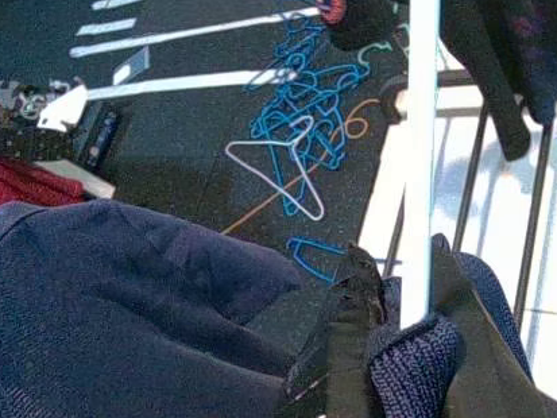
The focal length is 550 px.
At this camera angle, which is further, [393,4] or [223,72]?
[223,72]

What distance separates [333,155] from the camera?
3.700 ft

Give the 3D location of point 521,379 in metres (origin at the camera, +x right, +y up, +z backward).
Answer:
(0.028, -0.020, -0.061)

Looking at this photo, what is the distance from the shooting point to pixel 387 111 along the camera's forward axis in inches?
42.77

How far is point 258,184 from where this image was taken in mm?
1203

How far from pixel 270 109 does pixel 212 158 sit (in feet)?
0.592

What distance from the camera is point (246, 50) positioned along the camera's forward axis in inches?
56.13

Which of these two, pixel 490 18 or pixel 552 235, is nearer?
pixel 490 18

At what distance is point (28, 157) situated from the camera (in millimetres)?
1064

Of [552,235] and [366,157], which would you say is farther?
[366,157]

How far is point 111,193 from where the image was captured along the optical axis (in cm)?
142.6

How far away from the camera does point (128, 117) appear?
5.106ft

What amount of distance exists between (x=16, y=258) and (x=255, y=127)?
3.485 feet

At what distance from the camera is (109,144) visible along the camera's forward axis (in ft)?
5.059

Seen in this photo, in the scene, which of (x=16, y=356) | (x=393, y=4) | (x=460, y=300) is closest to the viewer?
(x=460, y=300)

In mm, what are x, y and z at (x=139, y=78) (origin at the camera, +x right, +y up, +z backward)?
(-399, 377, -1613)

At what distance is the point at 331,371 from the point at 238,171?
1193mm

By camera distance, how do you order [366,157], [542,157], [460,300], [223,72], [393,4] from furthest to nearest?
[223,72], [366,157], [542,157], [393,4], [460,300]

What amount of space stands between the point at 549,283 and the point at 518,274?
0.050m

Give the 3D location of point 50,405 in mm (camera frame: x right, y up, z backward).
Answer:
(-84, -73, -208)

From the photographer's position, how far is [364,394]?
6.1 centimetres

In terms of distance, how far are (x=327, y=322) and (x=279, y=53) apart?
4.402ft

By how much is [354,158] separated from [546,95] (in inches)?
16.48
